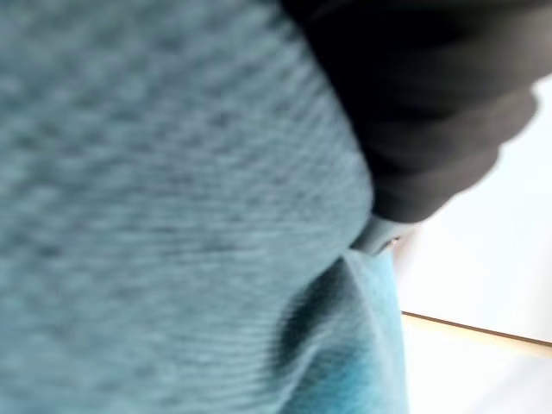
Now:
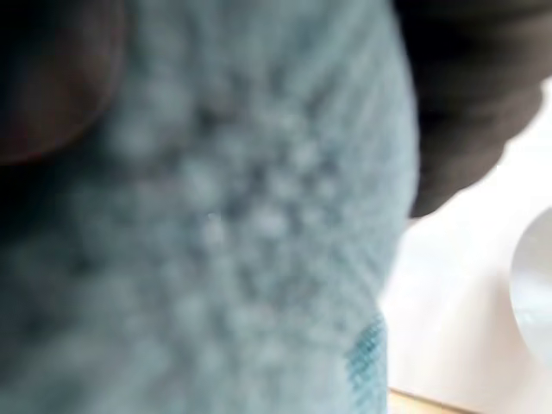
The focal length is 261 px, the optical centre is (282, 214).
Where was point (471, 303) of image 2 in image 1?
out of view
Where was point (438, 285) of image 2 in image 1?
[529, 202]
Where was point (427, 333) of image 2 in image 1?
[515, 259]
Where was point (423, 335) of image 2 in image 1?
[510, 263]
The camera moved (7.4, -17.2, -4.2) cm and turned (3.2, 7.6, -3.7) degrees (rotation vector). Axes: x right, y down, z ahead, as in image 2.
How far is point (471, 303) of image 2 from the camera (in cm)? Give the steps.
Same point in image 1: out of view, so can't triangulate
Depth ~ 80.8 cm
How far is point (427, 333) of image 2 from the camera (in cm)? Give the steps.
Same point in image 1: (515, 259)
Lens distortion: small
With the camera's turn undone = (515, 259) rotated by (-3.2, -7.6, 3.7) degrees = (458, 282)
Disparity in y = 282 - 333 = -51 px
Pixels from centre = 282 - 214 = 68 px
Depth = (focal length * move down - pixels from centre * move ahead) / disparity = (261 * (-17.2) - 68 * (-4.2)) / (-51) = (-4489.2 - (-285.6)) / (-51) = -4203.6 / (-51) = 82.4 cm
